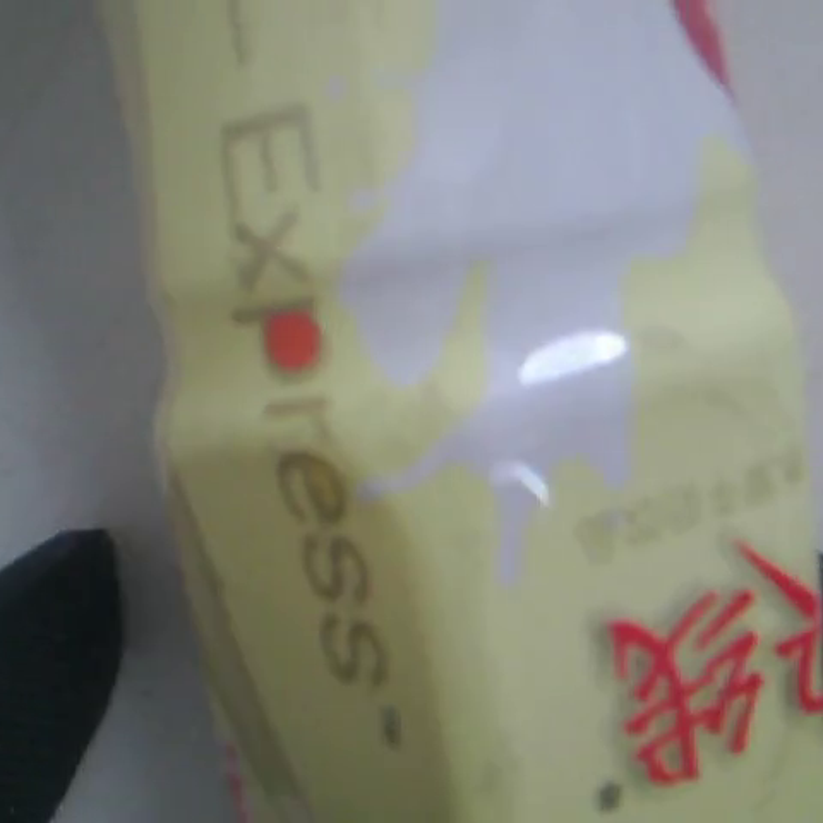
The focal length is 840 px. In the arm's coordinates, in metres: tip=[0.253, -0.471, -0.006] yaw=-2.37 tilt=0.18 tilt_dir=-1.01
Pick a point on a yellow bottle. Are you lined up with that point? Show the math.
Yellow bottle: pixel (474, 446)
Going straight down, the gripper lands at: (445, 584)
Error right in the picture ≈ -0.002 m
Error up in the picture ≈ 0.037 m
Picture right, in the arm's axes = (cos(yaw), sin(yaw)) = (cos(-2.37), sin(-2.37)) = (-0.717, -0.697)
Picture up, in the arm's axes = (-sin(yaw), cos(yaw)) = (0.697, -0.717)
Move = error right × picture right + error up × picture up = -0.002 × (-0.717, -0.697) + 0.037 × (0.697, -0.717) = (0.027, -0.025) m
New position = tip + move = (0.253, -0.471) + (0.027, -0.025) = (0.280, -0.496) m
Length of the move = √(0.027² + (-0.025)²) = 0.037 m
Lined up (within 0.02 m)? 0.037 ≥ 0.02, so no
